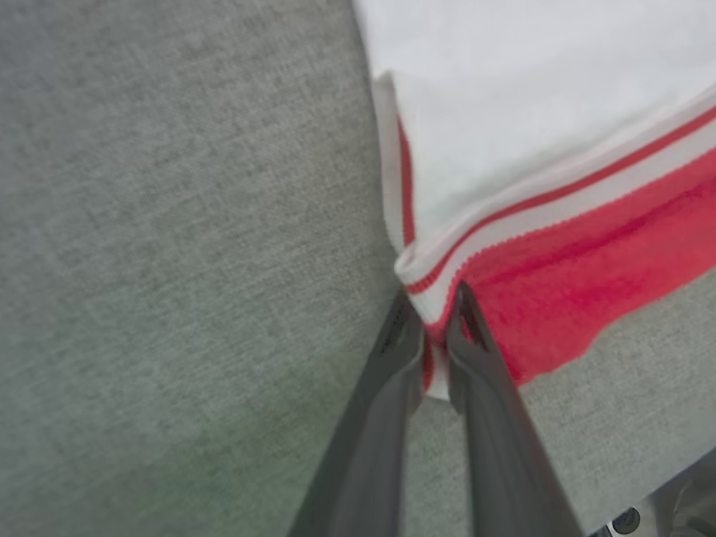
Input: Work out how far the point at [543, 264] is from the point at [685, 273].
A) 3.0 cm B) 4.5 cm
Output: B
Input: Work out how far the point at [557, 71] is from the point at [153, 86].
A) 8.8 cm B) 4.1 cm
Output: A
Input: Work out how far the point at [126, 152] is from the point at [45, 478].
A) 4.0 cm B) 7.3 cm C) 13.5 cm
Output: B
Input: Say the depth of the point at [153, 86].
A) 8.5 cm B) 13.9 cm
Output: A
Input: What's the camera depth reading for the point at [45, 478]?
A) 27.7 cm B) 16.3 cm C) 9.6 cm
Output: C
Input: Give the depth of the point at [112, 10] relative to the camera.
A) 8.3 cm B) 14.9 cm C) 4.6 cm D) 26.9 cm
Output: A
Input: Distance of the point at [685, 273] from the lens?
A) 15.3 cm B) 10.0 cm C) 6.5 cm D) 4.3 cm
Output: B
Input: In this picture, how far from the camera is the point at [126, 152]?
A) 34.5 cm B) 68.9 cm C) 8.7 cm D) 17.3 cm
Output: C
